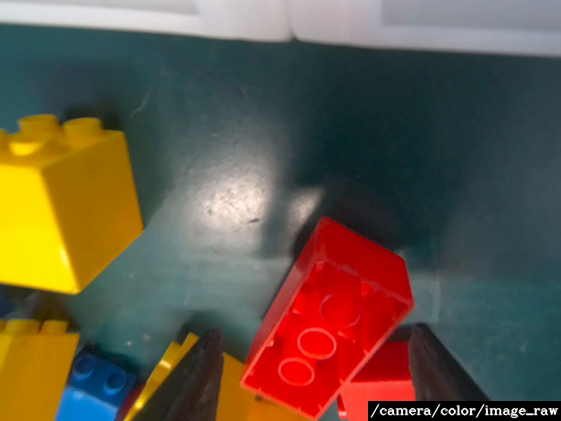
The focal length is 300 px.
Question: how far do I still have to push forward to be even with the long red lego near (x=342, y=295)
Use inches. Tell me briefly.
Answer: Approximately 0.2 inches.

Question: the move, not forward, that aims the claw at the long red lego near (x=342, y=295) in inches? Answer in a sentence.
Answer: Move 0.5 inches right and 0.6 inches up.

